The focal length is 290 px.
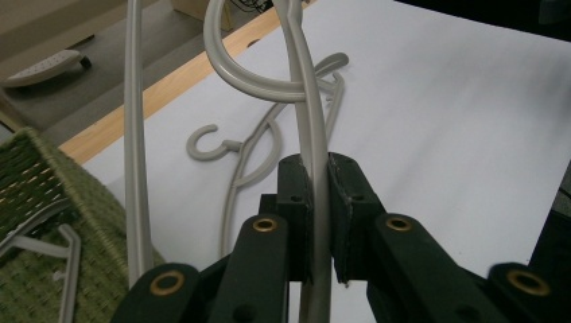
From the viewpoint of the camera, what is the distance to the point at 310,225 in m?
0.086

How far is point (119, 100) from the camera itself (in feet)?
4.681

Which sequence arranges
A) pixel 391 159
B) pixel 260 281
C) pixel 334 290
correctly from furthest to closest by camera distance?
pixel 391 159
pixel 334 290
pixel 260 281

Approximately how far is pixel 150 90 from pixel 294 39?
492mm

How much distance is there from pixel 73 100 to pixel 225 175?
152.8cm

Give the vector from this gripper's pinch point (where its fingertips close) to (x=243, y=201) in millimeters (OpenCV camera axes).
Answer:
(-61, 40, 235)

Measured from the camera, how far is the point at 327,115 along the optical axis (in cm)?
41.8

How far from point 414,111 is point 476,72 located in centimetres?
13.2

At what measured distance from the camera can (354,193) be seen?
79 mm

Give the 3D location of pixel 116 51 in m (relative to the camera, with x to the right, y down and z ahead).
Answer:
(-0.996, -0.642, 1.701)

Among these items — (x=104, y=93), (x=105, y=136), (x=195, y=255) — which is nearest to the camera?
(x=195, y=255)

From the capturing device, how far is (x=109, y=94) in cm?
146.5

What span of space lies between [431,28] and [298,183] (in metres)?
0.561

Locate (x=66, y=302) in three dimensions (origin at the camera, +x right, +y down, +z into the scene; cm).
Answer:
(-22.0, 14.2, 29.1)

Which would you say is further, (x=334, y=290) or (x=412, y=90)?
(x=412, y=90)

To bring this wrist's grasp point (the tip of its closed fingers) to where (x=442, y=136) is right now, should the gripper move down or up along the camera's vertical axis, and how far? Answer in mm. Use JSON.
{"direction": "up", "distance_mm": 39}

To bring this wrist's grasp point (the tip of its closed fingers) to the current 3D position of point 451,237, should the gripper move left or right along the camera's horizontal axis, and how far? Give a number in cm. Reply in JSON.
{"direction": "right", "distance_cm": 16.0}

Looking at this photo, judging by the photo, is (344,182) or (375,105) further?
(375,105)

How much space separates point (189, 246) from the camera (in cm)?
32.0

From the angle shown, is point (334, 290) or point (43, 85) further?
point (43, 85)

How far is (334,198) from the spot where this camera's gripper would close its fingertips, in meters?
0.028

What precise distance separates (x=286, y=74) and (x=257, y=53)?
0.283 feet

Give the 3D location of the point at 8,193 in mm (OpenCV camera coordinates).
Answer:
(-286, 33, 299)

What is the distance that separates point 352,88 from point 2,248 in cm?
47.3

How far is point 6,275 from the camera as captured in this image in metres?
0.315

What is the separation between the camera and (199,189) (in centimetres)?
36.4

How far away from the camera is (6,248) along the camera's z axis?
310mm
